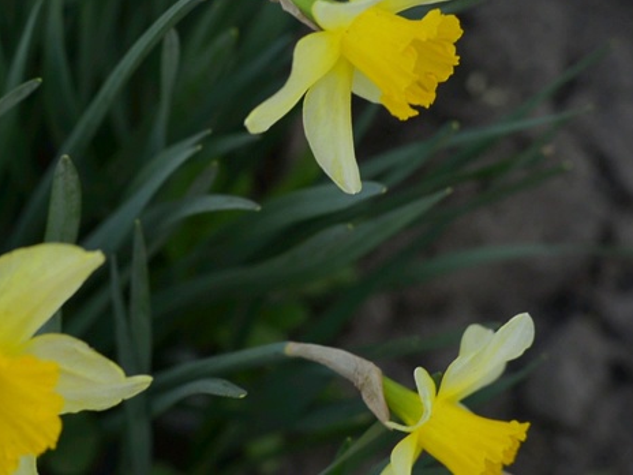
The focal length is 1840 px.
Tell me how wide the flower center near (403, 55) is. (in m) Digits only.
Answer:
0.033
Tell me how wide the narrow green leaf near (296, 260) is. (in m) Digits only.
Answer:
0.012
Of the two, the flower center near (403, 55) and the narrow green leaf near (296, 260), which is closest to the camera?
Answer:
flower center
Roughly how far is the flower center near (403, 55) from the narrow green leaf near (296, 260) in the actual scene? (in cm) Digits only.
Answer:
12.7
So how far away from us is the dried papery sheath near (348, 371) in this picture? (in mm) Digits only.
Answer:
513
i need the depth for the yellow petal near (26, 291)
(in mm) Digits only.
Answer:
487
